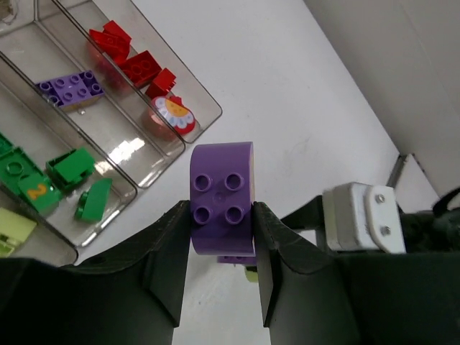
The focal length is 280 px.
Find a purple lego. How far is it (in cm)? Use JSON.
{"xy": [221, 192], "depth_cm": 13.8}
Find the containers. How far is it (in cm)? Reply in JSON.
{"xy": [208, 108], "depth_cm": 38.2}
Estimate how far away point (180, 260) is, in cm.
11.6
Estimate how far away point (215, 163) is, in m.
0.141
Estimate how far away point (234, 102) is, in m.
0.470
